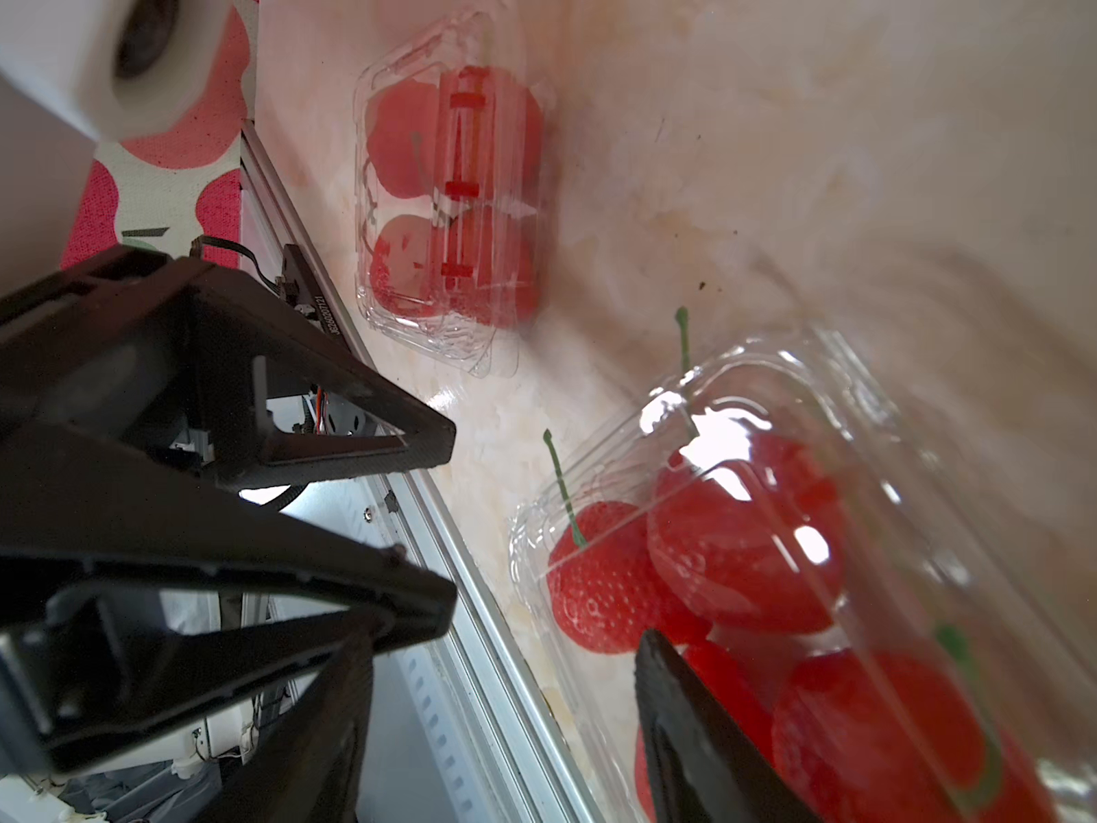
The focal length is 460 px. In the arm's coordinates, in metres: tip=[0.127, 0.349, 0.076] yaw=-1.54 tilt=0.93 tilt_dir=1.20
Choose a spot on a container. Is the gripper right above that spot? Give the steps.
Container: pixel (452, 110)
Where the gripper would land: (617, 597)
Gap right in the picture ≈ -0.062 m
Gap up in the picture ≈ 0.128 m
Picture right, in the arm's axes = (cos(yaw), sin(yaw)) = (cos(-1.54), sin(-1.54)) = (0.031, -1.000)
Picture up, in the arm's axes = (-sin(yaw), cos(yaw)) = (1.000, 0.031)
Move = gap right · picture right + gap up · picture up = -0.062 · (0.031, -1.000) + 0.128 · (1.000, 0.031) = (0.126, 0.066) m
Goal = tip + move = (0.127, 0.349) + (0.126, 0.066) = (0.253, 0.415) m
Distance to move = √(0.126² + 0.066²) = 0.142 m
Lined up (within 0.02 m)? 0.142 ≥ 0.02, so no
